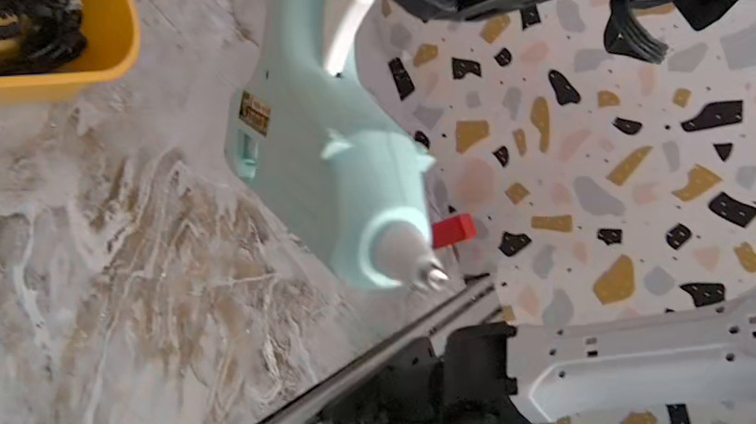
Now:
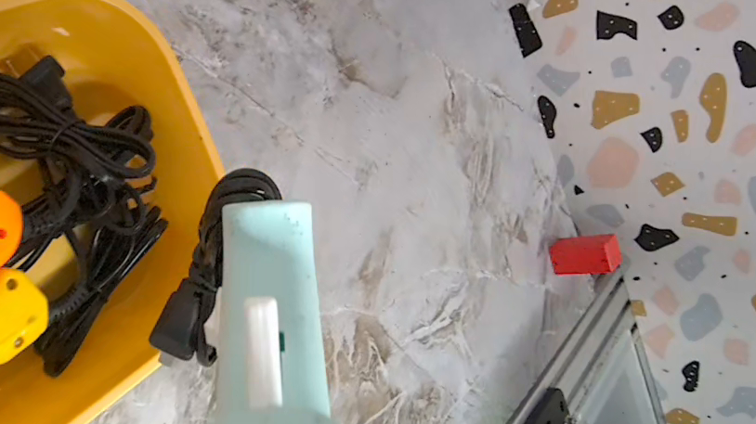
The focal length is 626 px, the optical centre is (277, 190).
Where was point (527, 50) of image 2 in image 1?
[403, 93]
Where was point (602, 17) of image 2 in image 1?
[455, 62]
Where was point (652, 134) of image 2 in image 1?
[501, 152]
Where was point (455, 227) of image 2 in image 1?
hidden
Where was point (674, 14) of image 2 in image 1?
[505, 54]
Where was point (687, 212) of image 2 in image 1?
[534, 216]
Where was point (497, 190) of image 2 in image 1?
hidden
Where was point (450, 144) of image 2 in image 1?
hidden
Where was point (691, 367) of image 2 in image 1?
hidden
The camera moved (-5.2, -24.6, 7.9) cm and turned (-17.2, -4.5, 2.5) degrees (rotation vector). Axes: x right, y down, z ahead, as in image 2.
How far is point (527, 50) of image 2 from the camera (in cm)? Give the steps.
In image 1: (403, 93)
Lens distortion: small, but non-square pixels can throw off triangulation
Depth by eye: about 73.6 cm
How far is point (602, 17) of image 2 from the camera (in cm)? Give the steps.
In image 1: (455, 62)
Lens distortion: small, but non-square pixels can throw off triangulation
Depth by eye: about 67.0 cm
